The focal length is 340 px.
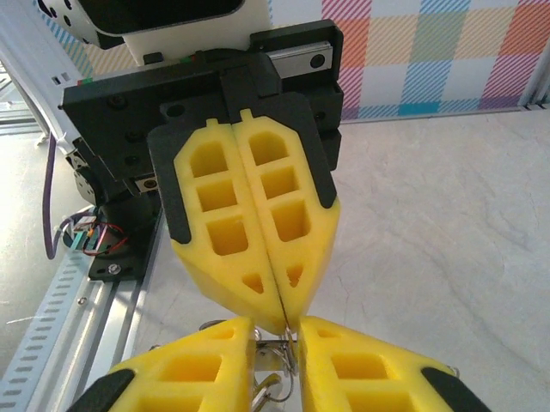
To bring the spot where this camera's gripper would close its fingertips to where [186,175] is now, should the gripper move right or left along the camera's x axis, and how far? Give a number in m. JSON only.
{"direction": "left", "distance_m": 0.026}

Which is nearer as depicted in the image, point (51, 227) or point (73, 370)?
point (73, 370)

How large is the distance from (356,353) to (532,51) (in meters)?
0.839

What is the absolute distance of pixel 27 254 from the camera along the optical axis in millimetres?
458

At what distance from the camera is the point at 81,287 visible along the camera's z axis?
0.412 metres

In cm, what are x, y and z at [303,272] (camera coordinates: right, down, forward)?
(0.9, 1.9, 9.6)

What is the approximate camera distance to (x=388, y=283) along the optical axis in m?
0.389

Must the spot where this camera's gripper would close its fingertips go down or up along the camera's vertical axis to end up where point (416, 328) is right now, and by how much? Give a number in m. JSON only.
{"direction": "down", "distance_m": 0.091}

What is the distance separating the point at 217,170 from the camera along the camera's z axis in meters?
0.109

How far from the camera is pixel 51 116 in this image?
346 millimetres

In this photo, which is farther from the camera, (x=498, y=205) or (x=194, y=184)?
(x=498, y=205)

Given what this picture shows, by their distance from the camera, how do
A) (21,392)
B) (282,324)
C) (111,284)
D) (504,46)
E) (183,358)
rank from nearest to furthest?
(183,358), (282,324), (21,392), (111,284), (504,46)

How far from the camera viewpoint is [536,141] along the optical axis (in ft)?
1.869

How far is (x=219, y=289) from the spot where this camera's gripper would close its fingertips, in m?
0.020

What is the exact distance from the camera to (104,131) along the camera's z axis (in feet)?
0.386

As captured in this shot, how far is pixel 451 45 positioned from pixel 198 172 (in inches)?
28.12

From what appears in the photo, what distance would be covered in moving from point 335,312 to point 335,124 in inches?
10.50

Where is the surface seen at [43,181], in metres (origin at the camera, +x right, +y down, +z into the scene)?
(-0.392, -0.044, 0.576)

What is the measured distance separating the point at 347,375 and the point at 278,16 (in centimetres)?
63.9

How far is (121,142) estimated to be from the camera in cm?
12.3

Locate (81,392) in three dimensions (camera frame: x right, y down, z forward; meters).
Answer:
(-0.184, 0.180, 0.323)

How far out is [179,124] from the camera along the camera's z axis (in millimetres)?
108

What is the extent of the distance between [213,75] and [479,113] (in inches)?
28.26

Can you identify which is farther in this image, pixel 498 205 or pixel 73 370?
pixel 498 205

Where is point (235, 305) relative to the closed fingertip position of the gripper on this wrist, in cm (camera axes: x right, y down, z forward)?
(-1.2, -0.6, 0.5)

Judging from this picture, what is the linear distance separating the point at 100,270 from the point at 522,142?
68.6 cm

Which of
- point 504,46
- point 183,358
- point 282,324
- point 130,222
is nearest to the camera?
point 183,358
